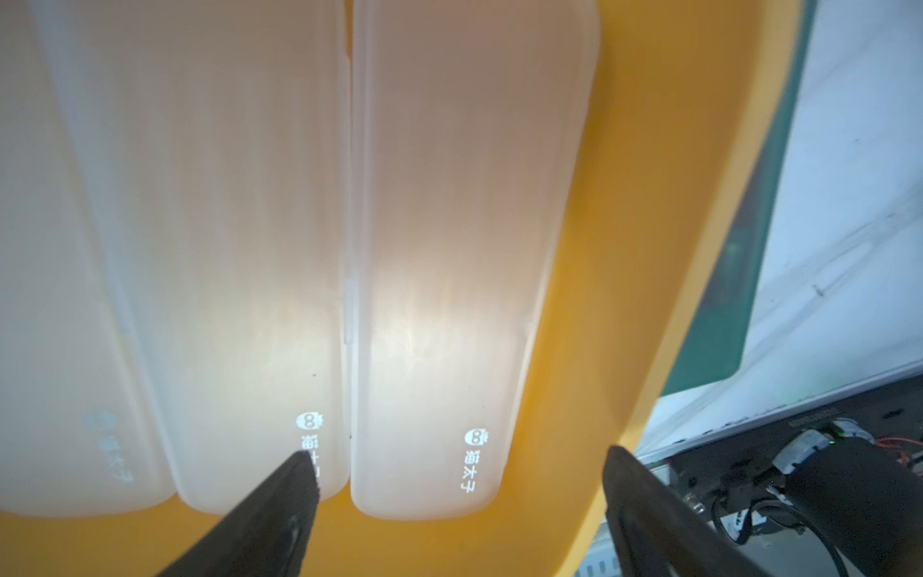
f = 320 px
<question>my fingertips and the frosted case at [472, 77]: how far apart in inches? Write numbers in words.</question>
<answer>Five inches.</answer>
